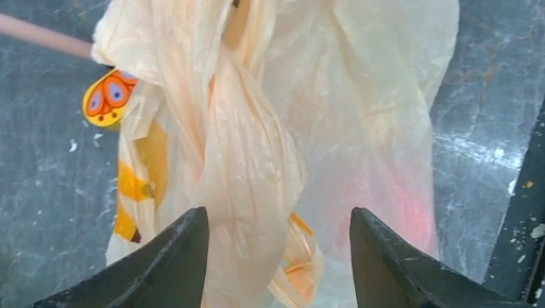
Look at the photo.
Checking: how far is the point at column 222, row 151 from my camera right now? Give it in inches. 5.9 inches
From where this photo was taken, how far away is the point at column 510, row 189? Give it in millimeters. 324 millimeters
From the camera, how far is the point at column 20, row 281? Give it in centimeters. 40.1 centimeters
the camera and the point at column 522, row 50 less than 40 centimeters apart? yes
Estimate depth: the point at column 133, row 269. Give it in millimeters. 93 millimeters
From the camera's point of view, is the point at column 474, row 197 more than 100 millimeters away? yes
